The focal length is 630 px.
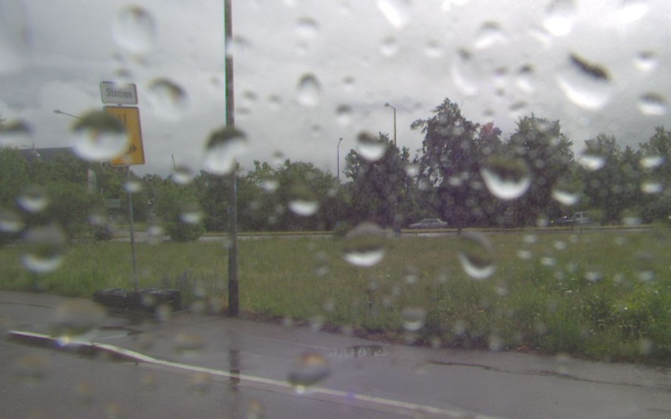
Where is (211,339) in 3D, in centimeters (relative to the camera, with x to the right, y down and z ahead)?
(-153, 157, 818)

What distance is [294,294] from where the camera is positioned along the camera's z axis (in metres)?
11.6

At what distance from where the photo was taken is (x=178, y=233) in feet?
122

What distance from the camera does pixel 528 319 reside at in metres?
7.55

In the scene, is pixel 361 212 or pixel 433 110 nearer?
pixel 433 110

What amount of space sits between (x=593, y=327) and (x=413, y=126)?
1738 inches

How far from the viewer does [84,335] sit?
8466 mm

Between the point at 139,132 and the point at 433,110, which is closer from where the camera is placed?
the point at 139,132

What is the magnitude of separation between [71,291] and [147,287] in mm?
1446

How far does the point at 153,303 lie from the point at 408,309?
397 cm

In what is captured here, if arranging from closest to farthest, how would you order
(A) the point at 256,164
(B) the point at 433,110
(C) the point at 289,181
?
(B) the point at 433,110 < (C) the point at 289,181 < (A) the point at 256,164

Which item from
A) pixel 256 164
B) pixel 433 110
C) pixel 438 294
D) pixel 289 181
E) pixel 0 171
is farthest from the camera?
pixel 256 164

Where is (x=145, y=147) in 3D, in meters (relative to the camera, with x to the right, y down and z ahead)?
(-3.05, -0.96, 10.81)

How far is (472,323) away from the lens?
24.9 feet

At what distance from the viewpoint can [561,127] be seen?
76226 mm

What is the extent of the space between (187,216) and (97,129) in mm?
27144

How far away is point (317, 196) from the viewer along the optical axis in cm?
7240

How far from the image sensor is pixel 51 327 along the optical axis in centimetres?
947

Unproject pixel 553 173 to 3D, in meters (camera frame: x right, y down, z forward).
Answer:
(26.60, -4.27, 74.53)

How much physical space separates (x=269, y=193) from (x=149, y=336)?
65704 millimetres

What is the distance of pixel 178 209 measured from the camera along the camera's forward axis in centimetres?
3781

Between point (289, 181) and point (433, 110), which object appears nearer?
point (433, 110)

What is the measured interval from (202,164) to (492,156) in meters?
38.9
